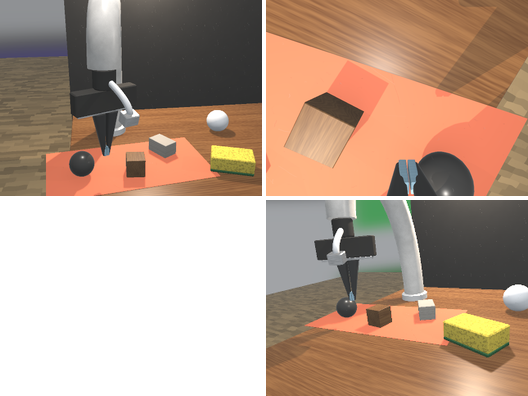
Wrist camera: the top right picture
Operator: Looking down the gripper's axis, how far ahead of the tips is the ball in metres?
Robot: 0.015 meters
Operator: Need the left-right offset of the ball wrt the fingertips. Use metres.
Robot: 0.038 meters to the right
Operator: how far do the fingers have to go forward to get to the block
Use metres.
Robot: 0.018 meters
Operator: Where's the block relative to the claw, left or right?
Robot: Left
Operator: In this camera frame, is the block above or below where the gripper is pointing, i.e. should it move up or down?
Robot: Up
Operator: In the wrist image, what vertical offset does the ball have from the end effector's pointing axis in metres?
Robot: 0.023 meters down
